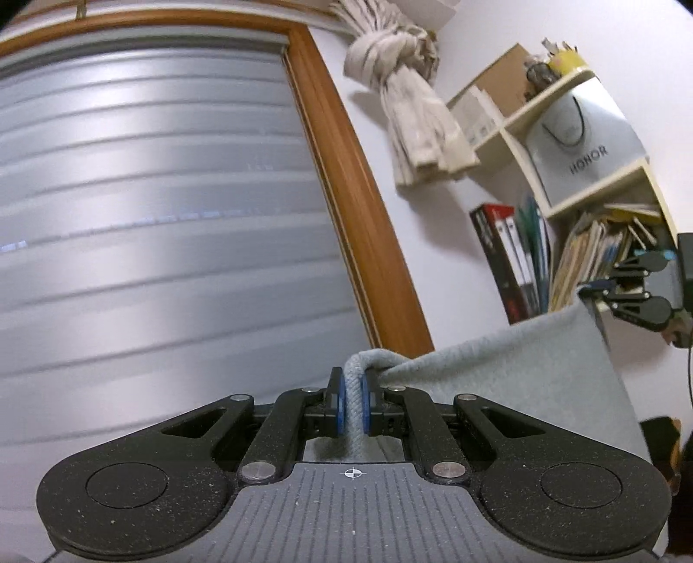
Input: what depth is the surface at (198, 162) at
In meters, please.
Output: Approx. 0.593 m.
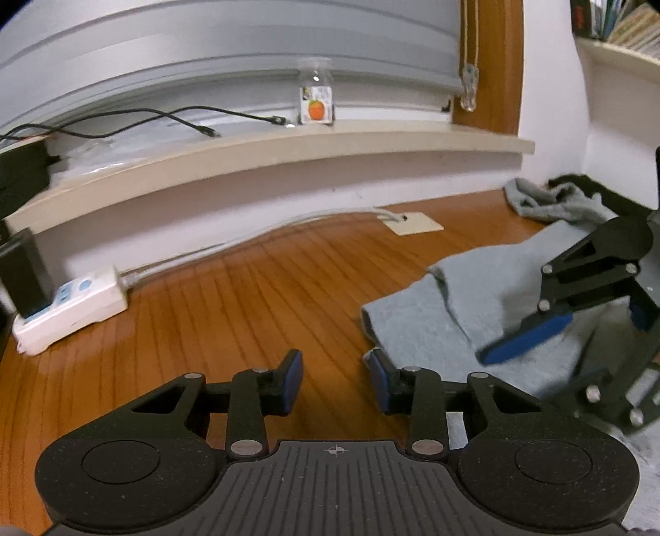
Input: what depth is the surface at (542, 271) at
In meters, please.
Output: Approx. 0.163 m.
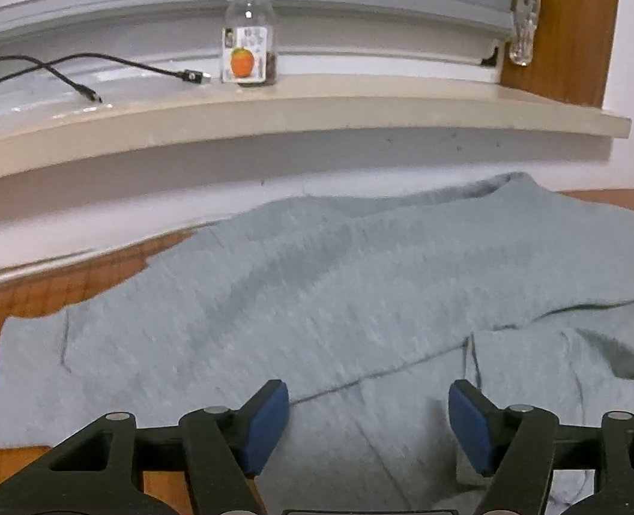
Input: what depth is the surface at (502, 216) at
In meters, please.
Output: Approx. 0.375 m.
